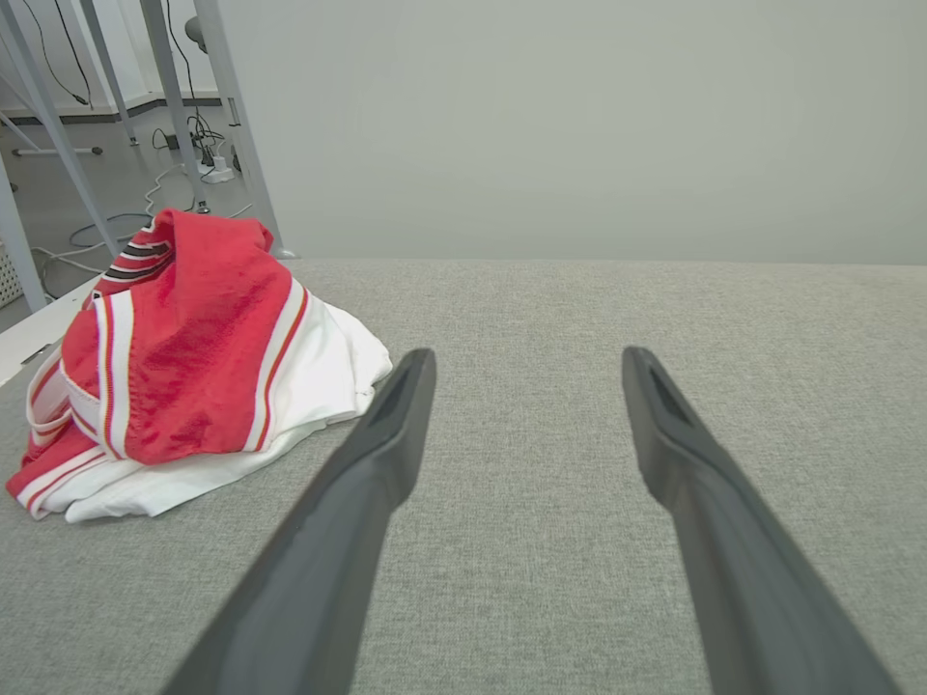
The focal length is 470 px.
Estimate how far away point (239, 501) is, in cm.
22.6
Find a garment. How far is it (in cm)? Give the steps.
Location: (191, 376)
Edges: (63, 512), (294, 279)
Apparent size = √((294 − 63)² + (512 − 279)²) = 328 px
Physical size ≈ 16.0 cm
Distance from the camera = focal length × physical size ÷ apparent size = 470 × 16.0 ÷ 328 = 22.9 cm
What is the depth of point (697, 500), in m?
0.07
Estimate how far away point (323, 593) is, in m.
0.06
